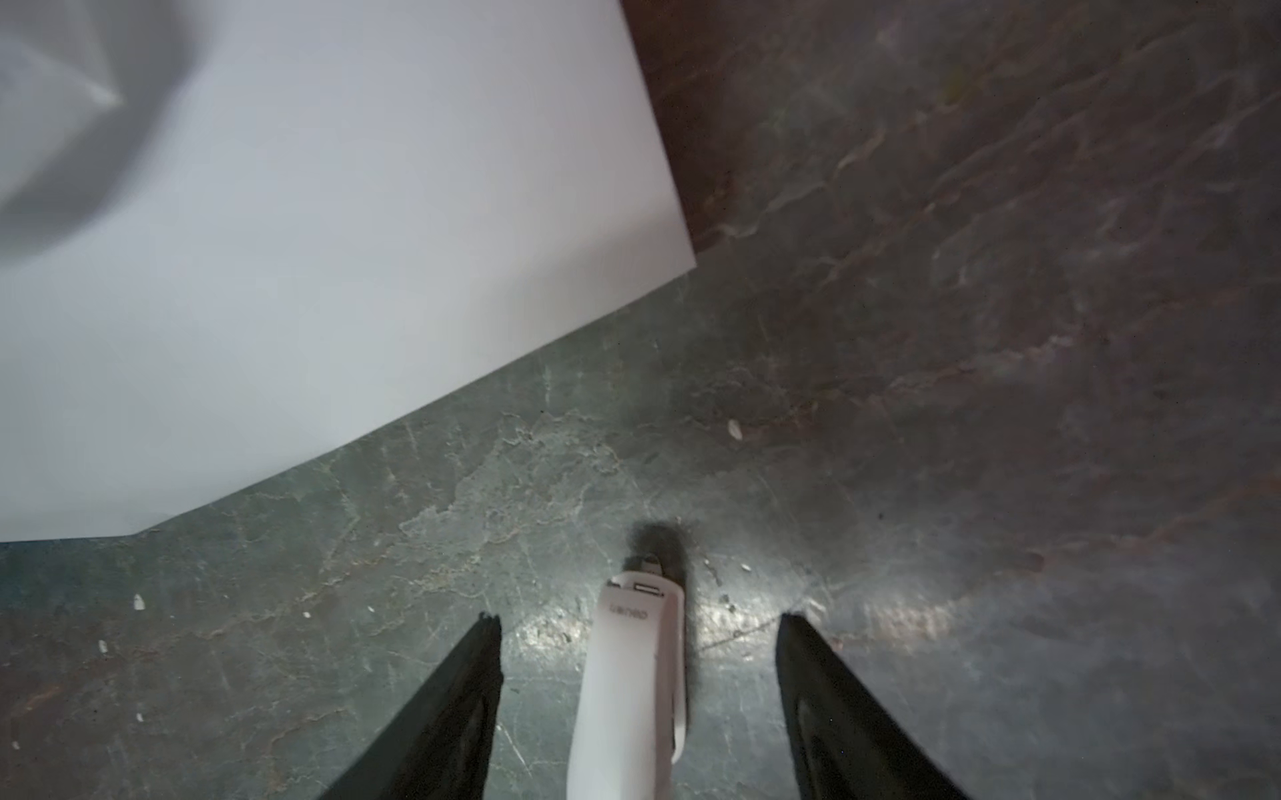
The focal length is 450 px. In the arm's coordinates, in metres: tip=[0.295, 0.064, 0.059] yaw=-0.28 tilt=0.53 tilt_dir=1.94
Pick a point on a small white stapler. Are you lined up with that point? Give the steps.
Small white stapler: at (633, 685)
Spot straight below the gripper: (688, 554)
Error right in the image: about -0.008 m
Error up in the image: about -0.022 m
Image right, in the arm's axes = (cos(yaw), sin(yaw)) = (cos(-0.28), sin(-0.28)) = (0.961, -0.276)
Image up, in the arm's axes = (-sin(yaw), cos(yaw)) = (0.276, 0.961)
Move = error right * image right + error up * image up = -0.008 * (0.961, -0.276) + (-0.022) * (0.276, 0.961) = (-0.014, -0.019) m
Goal = tip + move = (0.295, 0.064) + (-0.014, -0.019) = (0.281, 0.045) m
Length of the move = sqrt((-0.014)^2 + (-0.019)^2) = 0.024 m
Lined up (within 0.02 m)? 0.024 >= 0.02, so no
